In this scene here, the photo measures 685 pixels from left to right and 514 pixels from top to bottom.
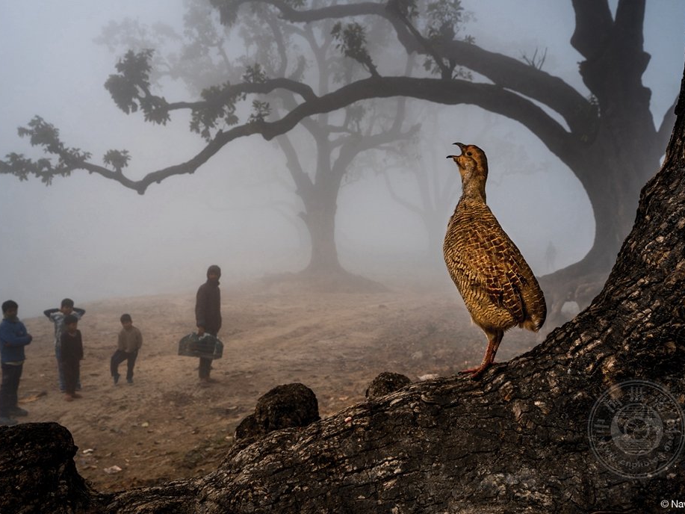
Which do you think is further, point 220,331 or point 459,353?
point 220,331

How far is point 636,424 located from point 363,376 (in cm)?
719

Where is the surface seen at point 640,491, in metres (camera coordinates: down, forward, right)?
(0.94, 1.54, 1.19)

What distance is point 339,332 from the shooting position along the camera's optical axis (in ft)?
41.9

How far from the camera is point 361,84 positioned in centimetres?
1224

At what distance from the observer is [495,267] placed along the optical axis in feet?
6.12

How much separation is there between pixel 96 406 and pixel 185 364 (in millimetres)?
2583

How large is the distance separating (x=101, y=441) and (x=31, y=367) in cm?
549

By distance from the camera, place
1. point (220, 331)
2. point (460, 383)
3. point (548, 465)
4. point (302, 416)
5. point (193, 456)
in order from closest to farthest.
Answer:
point (548, 465) < point (460, 383) < point (302, 416) < point (193, 456) < point (220, 331)

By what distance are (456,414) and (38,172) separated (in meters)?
16.3

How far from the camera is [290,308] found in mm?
17197

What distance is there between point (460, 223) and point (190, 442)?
15.8 feet

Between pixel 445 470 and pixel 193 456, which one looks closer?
pixel 445 470

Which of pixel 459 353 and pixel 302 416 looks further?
pixel 459 353

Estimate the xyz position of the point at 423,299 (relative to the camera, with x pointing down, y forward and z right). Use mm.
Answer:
(2079, 19153, 3981)

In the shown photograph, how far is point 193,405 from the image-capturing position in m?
7.23

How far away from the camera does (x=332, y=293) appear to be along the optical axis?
20714mm

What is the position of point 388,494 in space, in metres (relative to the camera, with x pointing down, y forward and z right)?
(1.09, 1.80, 0.21)

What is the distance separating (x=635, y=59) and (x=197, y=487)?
14221 mm

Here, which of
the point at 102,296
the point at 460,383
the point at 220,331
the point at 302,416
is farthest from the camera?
the point at 102,296

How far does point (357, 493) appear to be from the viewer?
6.01 feet

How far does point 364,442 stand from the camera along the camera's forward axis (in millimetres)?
1914

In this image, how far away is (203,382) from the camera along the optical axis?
832 cm
